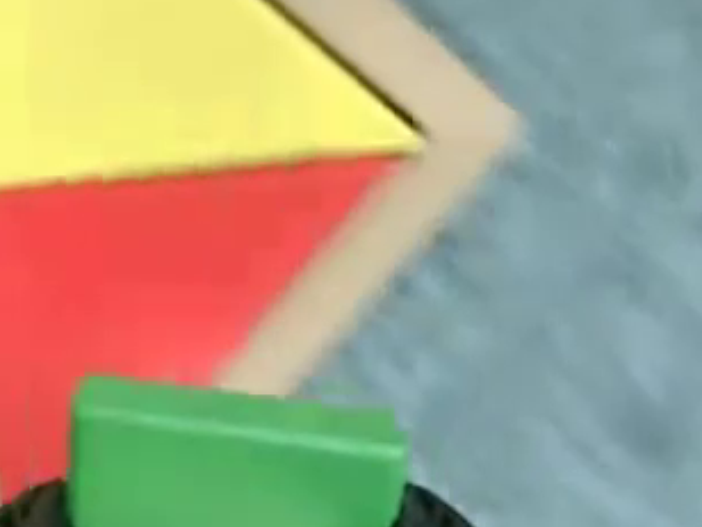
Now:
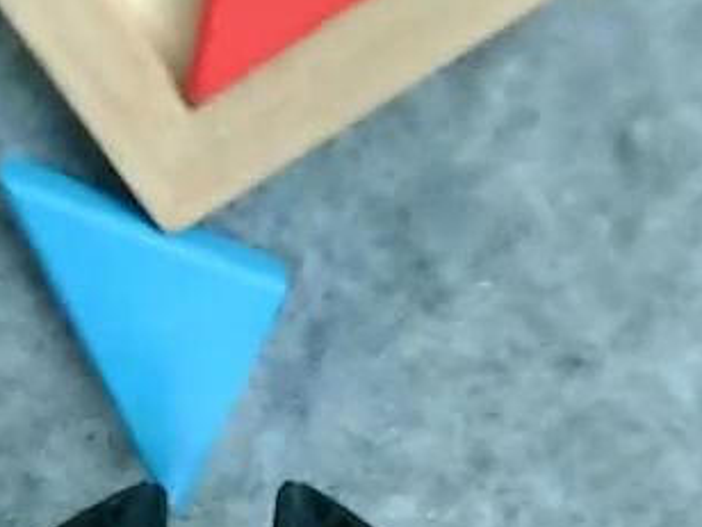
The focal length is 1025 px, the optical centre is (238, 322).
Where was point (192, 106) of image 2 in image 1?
out of view
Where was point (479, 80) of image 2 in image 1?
hidden
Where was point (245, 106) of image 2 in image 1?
out of view
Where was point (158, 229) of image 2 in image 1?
out of view
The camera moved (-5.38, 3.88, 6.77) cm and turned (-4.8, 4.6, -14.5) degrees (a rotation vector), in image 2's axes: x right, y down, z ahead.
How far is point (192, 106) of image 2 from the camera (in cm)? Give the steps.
Match in image 1: out of view, so can't triangulate
Depth by eye: about 10.7 cm
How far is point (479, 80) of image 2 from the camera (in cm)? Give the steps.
Match in image 1: hidden, so can't triangulate
Depth by eye: about 11.3 cm
